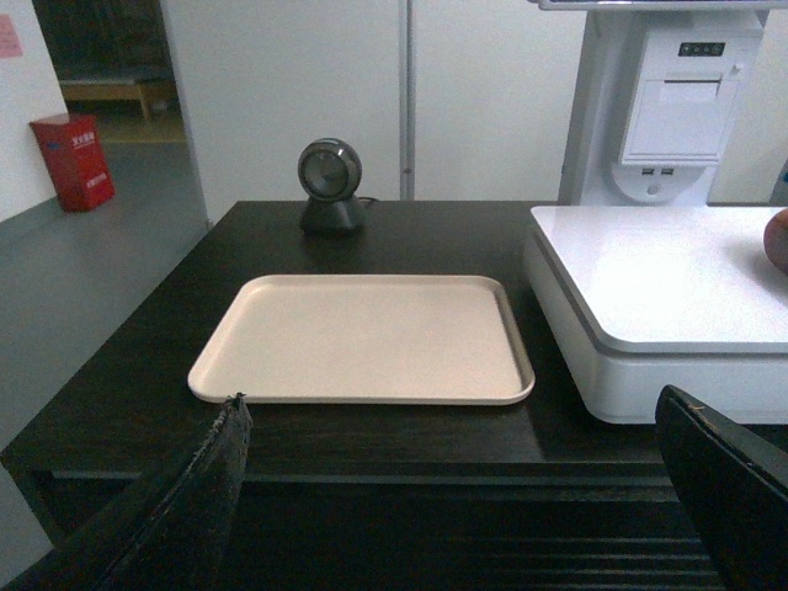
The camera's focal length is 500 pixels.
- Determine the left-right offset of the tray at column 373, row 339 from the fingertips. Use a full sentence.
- Centering the tool tip on the tray at column 373, row 339 calls for a sideways translation of 4.0 centimetres to the left.
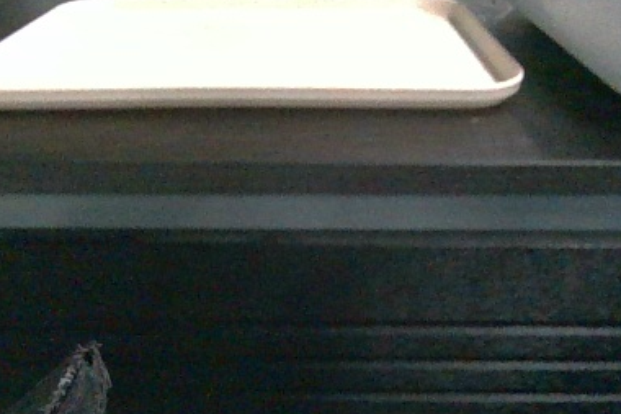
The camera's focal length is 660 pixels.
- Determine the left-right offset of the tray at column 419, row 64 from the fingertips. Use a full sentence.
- Centering the tool tip on the tray at column 419, row 64 calls for a sideways translation of 5.8 centimetres to the right.
